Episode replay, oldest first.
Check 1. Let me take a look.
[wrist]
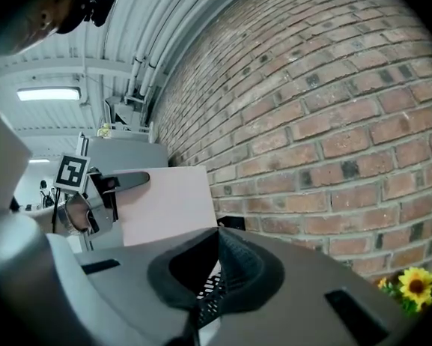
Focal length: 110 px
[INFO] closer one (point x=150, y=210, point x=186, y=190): Point x=150, y=210
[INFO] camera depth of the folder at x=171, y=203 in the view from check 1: 24.0 cm
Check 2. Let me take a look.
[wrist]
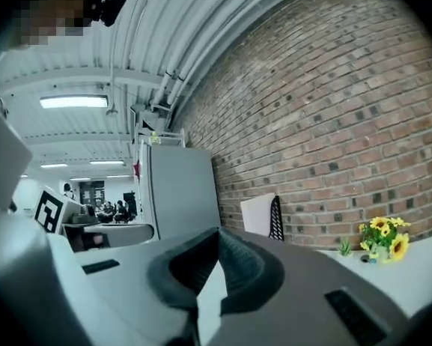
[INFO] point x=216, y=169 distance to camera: 101.7 cm
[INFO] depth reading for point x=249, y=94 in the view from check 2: 68.2 cm
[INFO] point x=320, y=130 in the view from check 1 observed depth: 19.0 cm
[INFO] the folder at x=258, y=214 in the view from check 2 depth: 49.6 cm
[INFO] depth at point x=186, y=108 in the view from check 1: 66.8 cm
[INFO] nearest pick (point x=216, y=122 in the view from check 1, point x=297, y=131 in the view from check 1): Point x=297, y=131 in the view from check 1
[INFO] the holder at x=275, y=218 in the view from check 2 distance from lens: 51.9 cm
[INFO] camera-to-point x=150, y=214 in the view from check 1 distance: 21.4 cm
